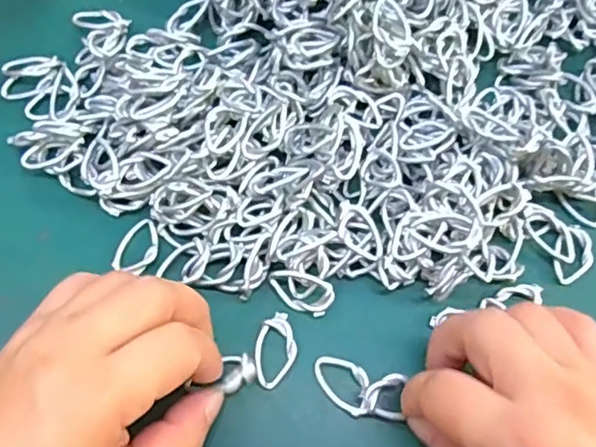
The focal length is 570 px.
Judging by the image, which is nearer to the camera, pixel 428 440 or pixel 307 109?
pixel 428 440

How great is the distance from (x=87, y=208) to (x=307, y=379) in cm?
14.0

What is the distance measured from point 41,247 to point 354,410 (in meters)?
0.171

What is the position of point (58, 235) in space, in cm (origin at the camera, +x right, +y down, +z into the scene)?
(-12.1, 0.6, 28.5)

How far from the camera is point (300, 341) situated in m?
0.266

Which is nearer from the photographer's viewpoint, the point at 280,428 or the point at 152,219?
the point at 280,428

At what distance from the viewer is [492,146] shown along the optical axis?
0.283 metres

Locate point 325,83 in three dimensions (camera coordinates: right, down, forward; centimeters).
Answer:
(1.5, -7.5, 30.4)

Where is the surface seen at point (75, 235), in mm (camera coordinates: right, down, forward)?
(-112, 6, 285)

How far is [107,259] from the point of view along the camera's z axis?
10.98 inches

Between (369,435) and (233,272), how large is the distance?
3.81 inches

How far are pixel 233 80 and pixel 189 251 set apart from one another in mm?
93

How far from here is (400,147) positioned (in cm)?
29.2

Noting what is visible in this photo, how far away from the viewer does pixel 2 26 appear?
0.331m

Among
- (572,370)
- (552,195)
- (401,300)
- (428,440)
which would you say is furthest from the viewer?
(552,195)

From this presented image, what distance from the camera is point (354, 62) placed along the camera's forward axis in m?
0.303

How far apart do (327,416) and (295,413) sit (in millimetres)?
15

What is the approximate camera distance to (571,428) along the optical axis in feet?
0.617

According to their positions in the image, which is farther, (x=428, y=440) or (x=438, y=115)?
(x=438, y=115)

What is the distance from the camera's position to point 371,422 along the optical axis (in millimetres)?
253

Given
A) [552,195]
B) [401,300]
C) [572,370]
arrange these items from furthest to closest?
[552,195]
[401,300]
[572,370]

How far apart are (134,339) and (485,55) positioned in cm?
25.2

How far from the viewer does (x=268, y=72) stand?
11.93 inches
